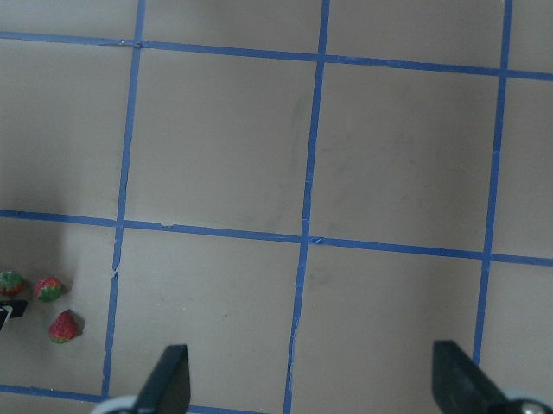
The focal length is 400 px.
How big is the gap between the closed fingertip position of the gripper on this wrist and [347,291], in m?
0.376

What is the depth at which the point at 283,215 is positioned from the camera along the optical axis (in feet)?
1.720

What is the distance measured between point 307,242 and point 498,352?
0.940 feet

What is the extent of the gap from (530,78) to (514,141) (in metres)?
0.083

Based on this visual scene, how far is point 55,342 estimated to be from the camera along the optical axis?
53.5 cm

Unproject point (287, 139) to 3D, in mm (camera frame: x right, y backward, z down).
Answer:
(12, -522, -90)

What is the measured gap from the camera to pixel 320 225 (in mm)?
523

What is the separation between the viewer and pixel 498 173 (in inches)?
20.29

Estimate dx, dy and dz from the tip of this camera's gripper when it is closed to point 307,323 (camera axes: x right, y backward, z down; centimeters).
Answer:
(2.6, -36.6, 9.3)

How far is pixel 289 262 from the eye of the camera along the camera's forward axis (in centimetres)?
52.5

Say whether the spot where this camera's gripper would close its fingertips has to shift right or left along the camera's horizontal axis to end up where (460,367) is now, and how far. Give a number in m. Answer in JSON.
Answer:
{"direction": "right", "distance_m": 0.045}

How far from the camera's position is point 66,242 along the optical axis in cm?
53.2

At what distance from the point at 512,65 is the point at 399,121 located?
0.160 m

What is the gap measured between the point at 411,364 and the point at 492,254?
7.02 inches

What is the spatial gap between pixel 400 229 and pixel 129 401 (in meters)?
0.424

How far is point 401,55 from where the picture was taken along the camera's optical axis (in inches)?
20.32

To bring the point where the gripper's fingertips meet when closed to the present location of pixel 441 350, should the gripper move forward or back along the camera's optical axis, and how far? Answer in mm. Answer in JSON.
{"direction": "back", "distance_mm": 23}

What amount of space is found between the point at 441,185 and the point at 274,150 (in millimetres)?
221

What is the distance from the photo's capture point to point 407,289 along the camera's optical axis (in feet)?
1.713

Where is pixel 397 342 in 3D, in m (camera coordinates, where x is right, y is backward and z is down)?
(0.157, -0.524, 0.176)

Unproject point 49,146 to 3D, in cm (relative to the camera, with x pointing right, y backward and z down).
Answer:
(-30.2, -53.0, -8.2)

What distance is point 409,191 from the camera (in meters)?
0.519
